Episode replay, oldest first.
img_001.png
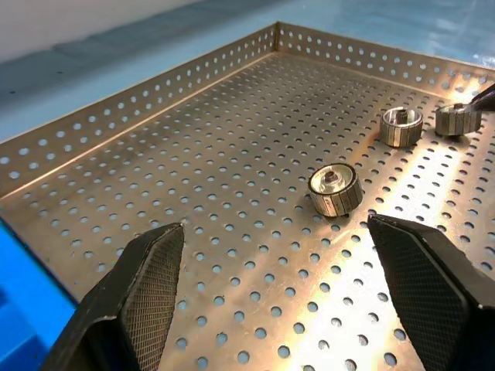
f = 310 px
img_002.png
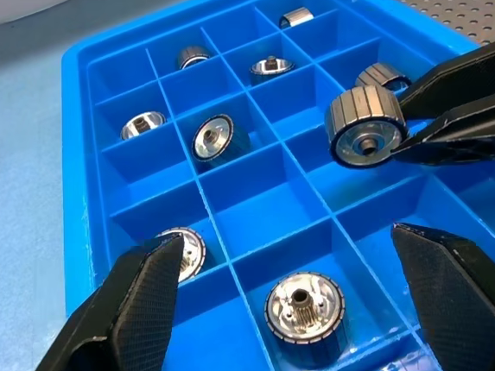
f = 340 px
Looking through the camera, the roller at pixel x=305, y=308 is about 0.144 metres away.
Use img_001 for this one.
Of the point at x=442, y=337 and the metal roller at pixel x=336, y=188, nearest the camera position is the point at x=442, y=337.
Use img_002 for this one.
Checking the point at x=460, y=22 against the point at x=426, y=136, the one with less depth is the point at x=426, y=136.
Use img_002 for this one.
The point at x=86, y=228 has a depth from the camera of 0.164 metres.
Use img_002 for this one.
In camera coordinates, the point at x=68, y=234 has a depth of 0.167 metres.
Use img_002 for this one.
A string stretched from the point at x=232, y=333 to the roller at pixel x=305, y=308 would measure 0.052 metres.
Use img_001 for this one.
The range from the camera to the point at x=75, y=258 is 0.209 metres.
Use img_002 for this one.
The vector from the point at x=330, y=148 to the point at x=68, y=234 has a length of 0.135 metres.
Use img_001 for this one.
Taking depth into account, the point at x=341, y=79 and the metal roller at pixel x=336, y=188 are 0.233 metres apart.
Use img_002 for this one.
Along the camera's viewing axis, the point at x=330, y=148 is 0.165 metres out.
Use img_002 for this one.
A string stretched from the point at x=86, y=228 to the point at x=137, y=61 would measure 0.185 metres.
